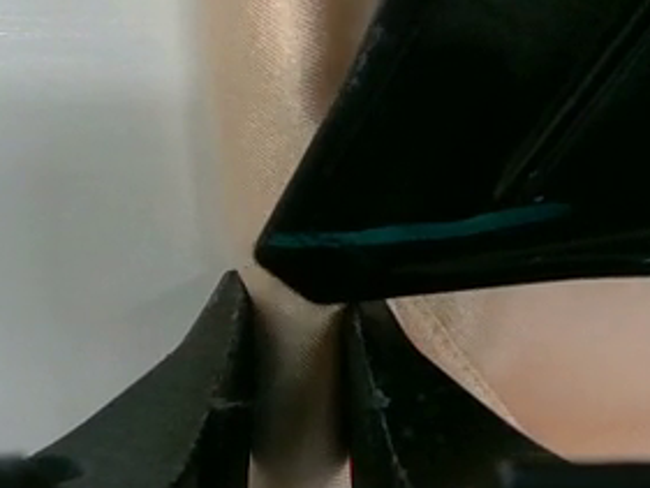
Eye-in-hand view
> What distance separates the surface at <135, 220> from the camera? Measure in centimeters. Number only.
14.7
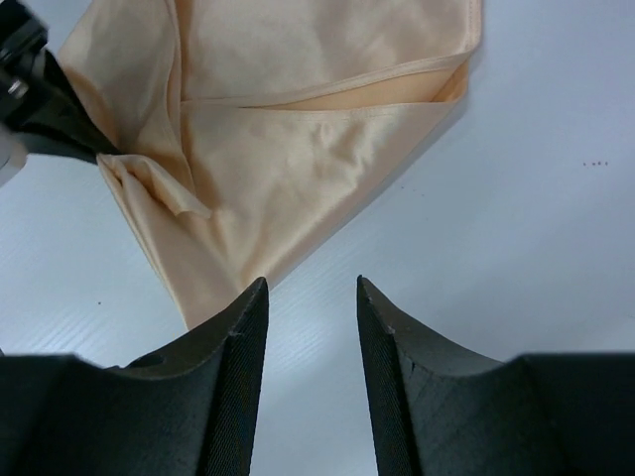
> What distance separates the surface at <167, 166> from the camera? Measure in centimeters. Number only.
27.8
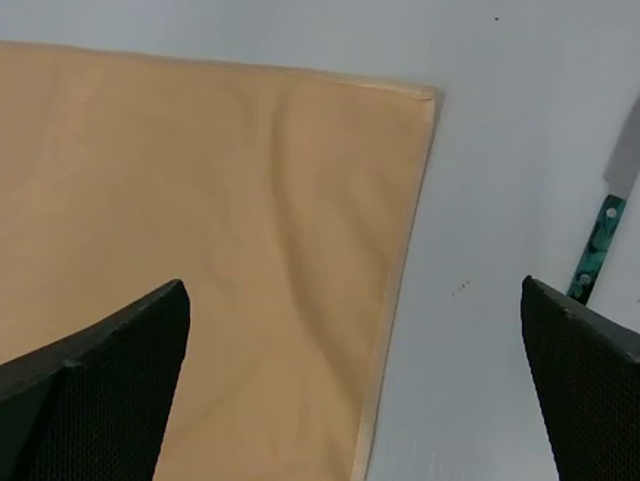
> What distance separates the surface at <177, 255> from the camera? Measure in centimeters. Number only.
41.0
